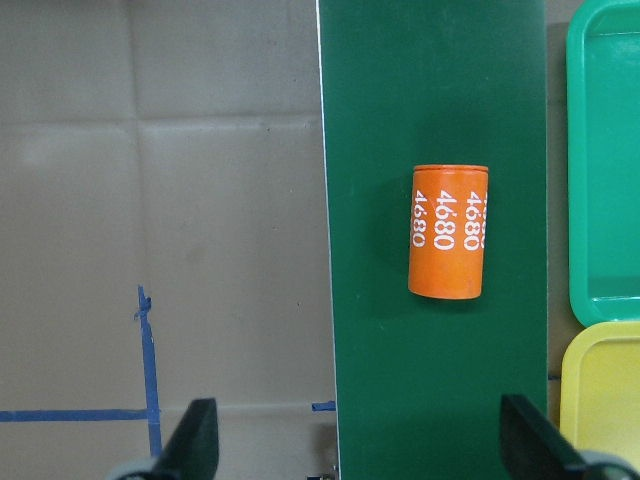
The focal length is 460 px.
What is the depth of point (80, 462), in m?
0.41
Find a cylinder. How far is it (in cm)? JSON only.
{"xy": [450, 192], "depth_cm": 28.0}
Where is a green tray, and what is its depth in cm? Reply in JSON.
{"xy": [603, 40], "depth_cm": 36.6}
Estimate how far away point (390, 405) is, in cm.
32.4
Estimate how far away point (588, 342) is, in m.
0.36
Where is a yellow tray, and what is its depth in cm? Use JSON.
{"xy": [601, 364], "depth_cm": 39.2}
